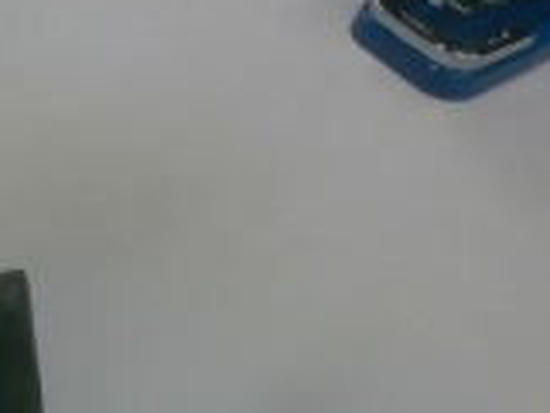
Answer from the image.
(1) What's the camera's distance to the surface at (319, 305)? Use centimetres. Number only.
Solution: 19.7
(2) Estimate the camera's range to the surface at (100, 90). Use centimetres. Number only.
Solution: 24.3
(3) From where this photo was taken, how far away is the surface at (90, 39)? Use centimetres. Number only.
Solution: 26.1
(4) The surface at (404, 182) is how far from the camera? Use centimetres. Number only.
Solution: 23.8
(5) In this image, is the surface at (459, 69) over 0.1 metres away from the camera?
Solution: yes
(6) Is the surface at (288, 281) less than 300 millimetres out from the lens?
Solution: yes
